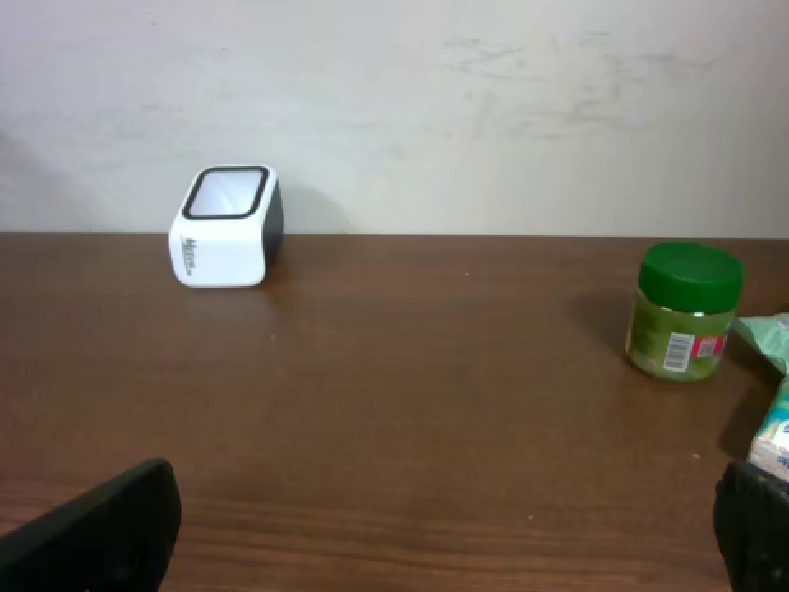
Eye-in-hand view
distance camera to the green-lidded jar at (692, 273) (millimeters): 351
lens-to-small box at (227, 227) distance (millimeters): 503
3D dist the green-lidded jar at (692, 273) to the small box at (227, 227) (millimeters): 401
